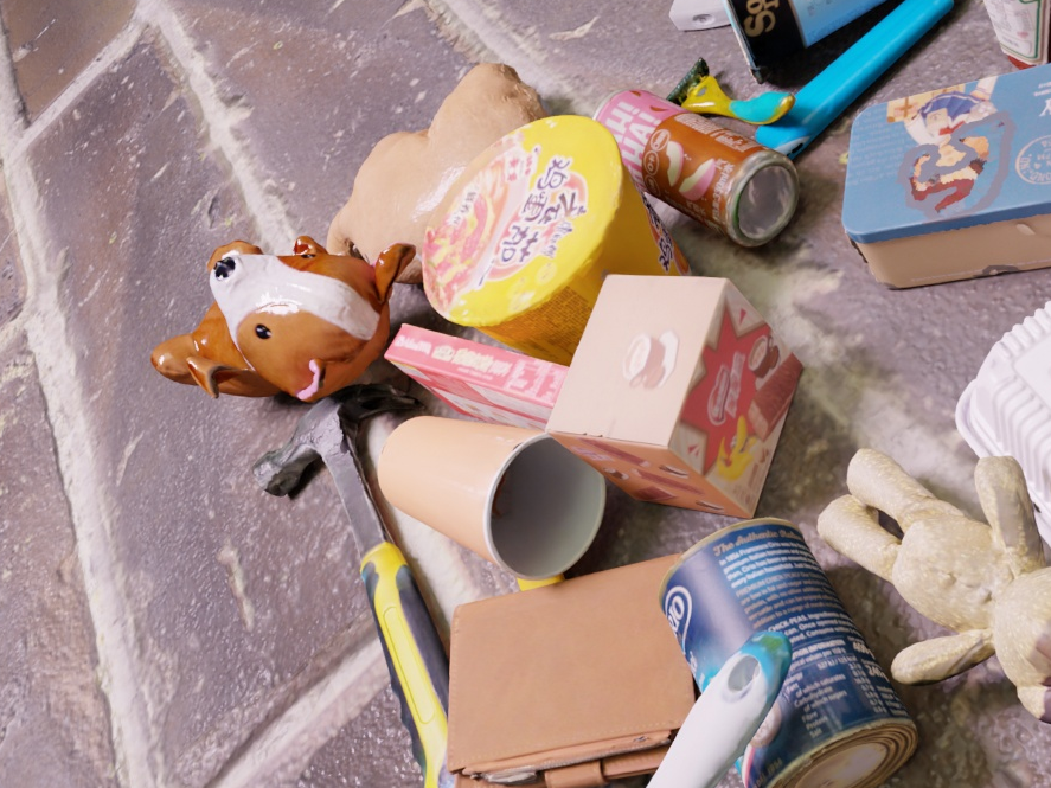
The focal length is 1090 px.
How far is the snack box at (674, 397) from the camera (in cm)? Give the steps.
Edges: (721, 278), (644, 501)
Physical span across the line of sight ≈ 12.2 cm
Span in the image = sqrt((721 - 644)^2 + (501 - 278)^2) = 236 px
Distance from the camera = focal length * physical span / span in the image = 1090 * 12.2 / 236 = 56.3 cm
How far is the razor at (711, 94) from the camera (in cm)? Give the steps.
Edges: (681, 79), (781, 118)
Physical span across the line of sight ≈ 6.7 cm
Span in the image = sqrt((781 - 681)^2 + (118 - 79)^2) = 107 px
Distance from the camera = focal length * physical span / span in the image = 1090 * 6.7 / 107 = 68.3 cm
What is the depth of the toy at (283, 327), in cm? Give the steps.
Edges: (155, 347), (382, 356)
Physical span across the line of sight ≈ 15.5 cm
Span in the image = sqrt((382 - 155)^2 + (356 - 347)^2) = 227 px
Distance from the camera = focal length * physical span / span in the image = 1090 * 15.5 / 227 = 74.4 cm
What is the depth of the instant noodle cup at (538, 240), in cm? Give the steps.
Edges: (435, 310), (625, 165)
Physical span across the line of sight ≈ 14.1 cm
Span in the image = sqrt((625 - 435)^2 + (310 - 165)^2) = 239 px
Distance from the camera = focal length * physical span / span in the image = 1090 * 14.1 / 239 = 64.3 cm
